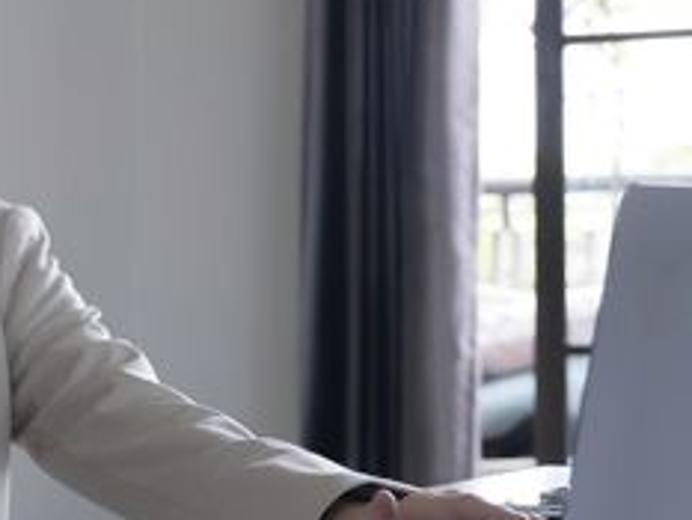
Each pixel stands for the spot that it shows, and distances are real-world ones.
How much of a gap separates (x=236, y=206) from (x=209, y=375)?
1.07 ft

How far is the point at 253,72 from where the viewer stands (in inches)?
173

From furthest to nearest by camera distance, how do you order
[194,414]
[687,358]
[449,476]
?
1. [449,476]
2. [194,414]
3. [687,358]

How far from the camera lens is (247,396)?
4398mm

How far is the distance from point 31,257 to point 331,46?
2.25m

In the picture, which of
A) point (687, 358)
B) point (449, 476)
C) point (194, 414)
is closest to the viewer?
point (687, 358)

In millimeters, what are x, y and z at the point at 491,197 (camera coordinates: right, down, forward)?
(278, -119, 4447)

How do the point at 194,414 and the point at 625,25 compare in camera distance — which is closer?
the point at 194,414

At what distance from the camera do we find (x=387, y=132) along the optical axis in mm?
4185

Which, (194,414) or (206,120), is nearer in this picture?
(194,414)

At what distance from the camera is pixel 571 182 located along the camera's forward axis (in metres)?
4.34

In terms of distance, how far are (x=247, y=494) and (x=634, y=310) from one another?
0.61 m

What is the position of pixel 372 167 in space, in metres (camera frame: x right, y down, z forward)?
(0.05, -0.17, 4.19)

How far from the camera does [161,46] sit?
4.46 metres

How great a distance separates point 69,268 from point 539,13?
39.2 inches

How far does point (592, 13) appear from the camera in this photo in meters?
4.33

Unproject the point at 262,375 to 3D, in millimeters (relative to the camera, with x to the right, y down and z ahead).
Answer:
(-156, 218, 4390)

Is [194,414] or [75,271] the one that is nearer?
[194,414]

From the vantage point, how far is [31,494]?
4335mm

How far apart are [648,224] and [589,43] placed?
326cm

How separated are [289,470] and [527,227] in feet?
9.11

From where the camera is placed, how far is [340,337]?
424 centimetres

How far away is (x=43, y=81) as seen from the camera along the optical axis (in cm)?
436
